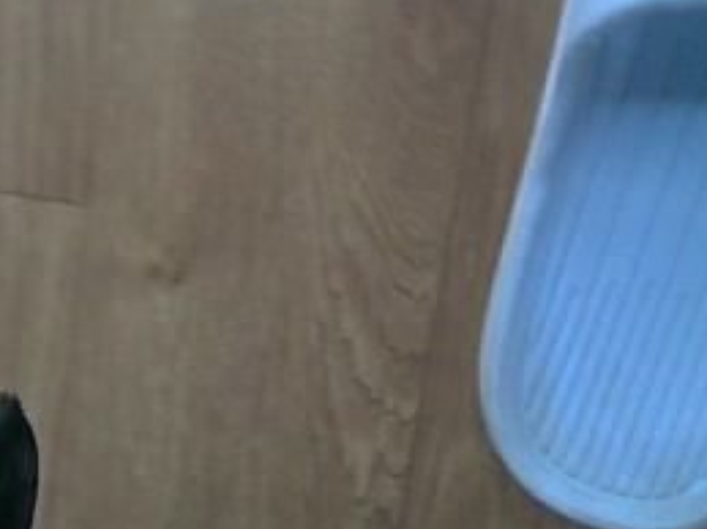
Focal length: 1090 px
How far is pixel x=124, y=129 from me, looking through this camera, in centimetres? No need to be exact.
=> 31
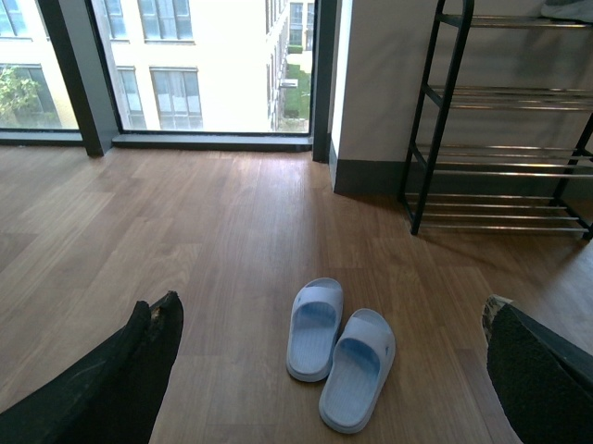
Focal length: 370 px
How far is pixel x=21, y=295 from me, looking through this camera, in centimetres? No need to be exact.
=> 78
